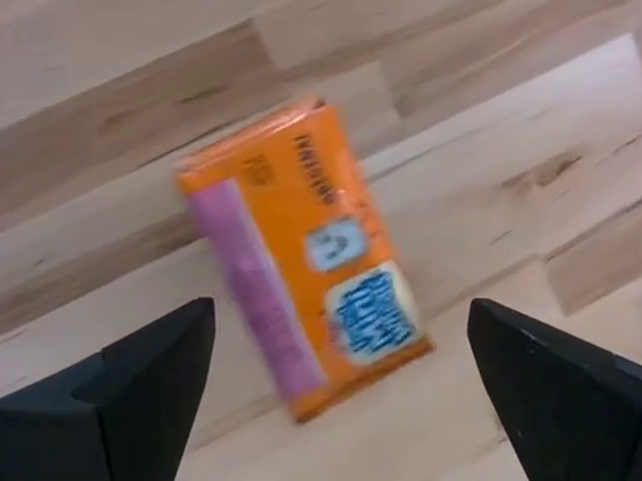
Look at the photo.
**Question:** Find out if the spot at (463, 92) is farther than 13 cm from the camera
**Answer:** yes

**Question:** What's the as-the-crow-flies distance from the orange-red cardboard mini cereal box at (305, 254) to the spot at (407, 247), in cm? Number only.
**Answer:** 14.4

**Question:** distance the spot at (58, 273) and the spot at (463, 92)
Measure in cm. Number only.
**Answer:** 23.3

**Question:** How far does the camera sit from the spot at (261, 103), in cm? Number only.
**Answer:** 22.2

